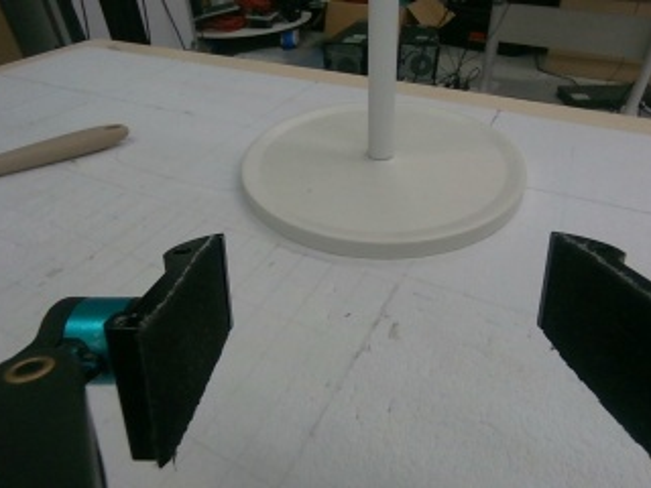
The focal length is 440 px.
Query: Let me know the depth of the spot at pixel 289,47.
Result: Roughly 293.0 centimeters.
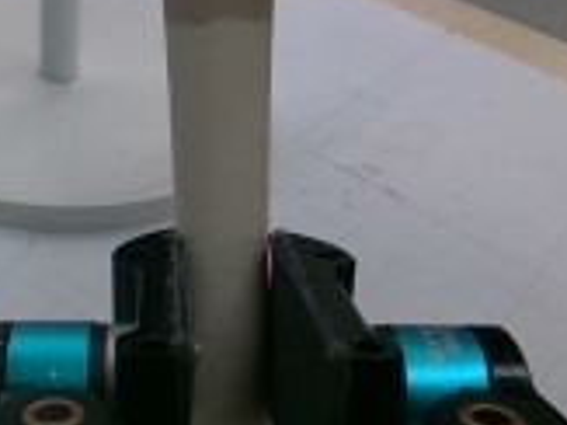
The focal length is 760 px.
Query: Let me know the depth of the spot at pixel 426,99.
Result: Roughly 45.0 centimeters.
